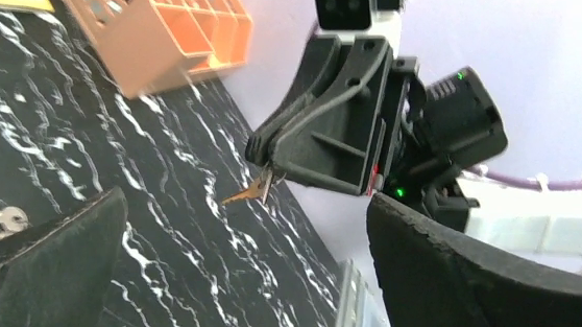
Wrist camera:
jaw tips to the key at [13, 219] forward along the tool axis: 59 mm
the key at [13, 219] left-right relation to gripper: left
